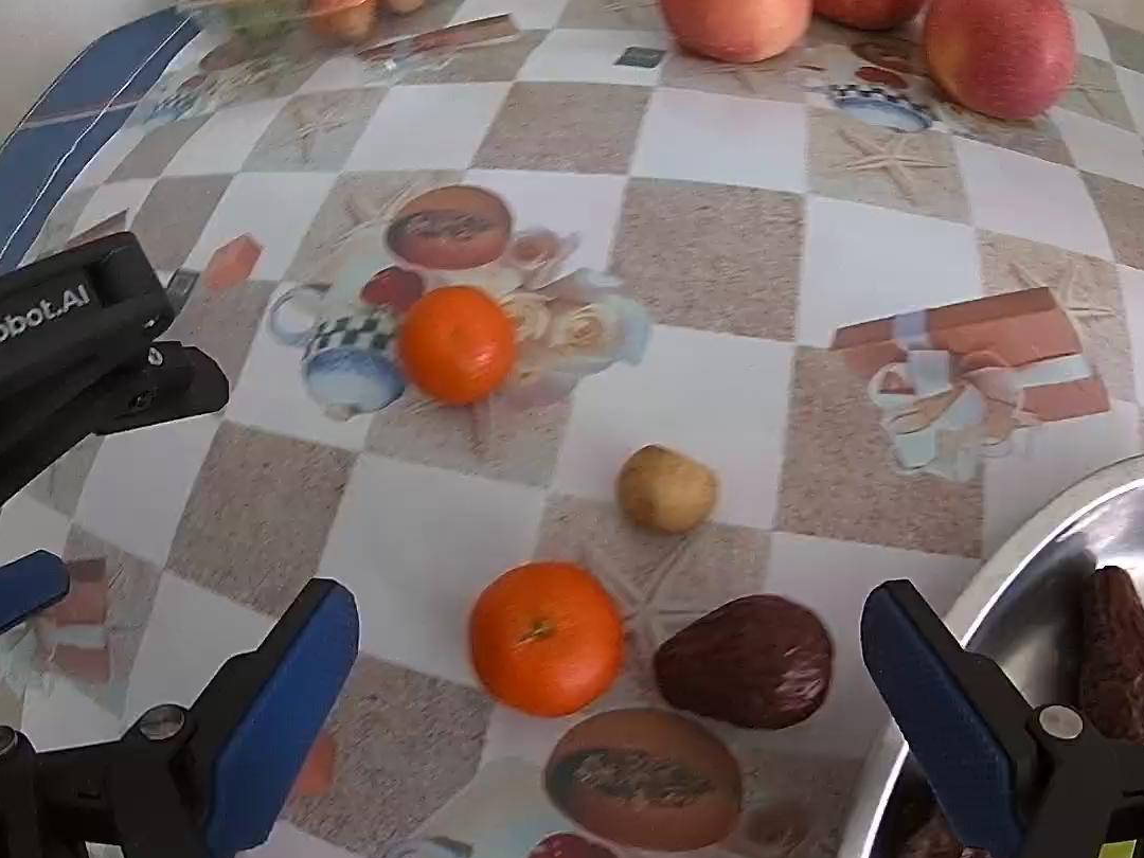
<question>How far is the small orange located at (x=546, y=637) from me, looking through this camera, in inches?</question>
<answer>5.8 in</answer>
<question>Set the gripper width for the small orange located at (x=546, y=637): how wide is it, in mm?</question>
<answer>38 mm</answer>
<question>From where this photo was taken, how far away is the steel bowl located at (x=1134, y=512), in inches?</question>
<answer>5.8 in</answer>
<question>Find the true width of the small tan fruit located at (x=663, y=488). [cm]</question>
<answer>2.7 cm</answer>
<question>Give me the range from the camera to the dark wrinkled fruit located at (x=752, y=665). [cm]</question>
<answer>14.2 cm</answer>
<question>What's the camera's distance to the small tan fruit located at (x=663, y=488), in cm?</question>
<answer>17.2 cm</answer>
